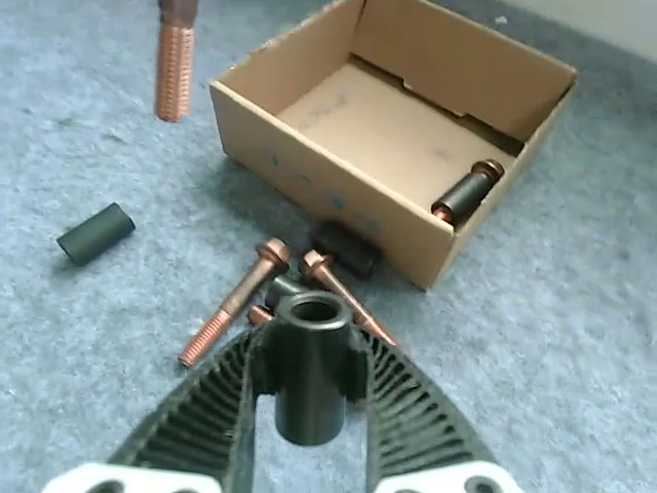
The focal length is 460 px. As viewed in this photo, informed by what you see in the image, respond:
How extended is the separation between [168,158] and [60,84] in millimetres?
109

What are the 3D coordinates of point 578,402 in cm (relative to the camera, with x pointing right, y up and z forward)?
(11.0, -7.1, 21.4)

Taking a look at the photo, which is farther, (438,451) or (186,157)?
(186,157)

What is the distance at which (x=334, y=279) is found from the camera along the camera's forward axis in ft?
0.76

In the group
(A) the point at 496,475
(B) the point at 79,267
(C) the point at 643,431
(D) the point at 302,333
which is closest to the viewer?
(A) the point at 496,475

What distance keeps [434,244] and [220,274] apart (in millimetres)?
111

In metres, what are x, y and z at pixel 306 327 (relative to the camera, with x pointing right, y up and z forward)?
(-0.008, -0.019, 0.109)

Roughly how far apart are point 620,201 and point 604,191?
0.01 m

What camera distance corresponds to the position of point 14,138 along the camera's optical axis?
0.945 ft

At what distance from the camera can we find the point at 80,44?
1.131 ft

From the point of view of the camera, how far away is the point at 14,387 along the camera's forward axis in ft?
0.67

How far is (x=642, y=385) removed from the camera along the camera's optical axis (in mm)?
220

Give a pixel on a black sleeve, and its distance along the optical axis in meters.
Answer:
(308, 359), 0.111 meters

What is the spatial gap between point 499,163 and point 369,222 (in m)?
0.10

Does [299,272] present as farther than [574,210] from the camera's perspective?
No

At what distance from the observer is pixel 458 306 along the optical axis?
239 millimetres

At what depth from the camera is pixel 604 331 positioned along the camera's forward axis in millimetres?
236

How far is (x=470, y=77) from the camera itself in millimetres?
305
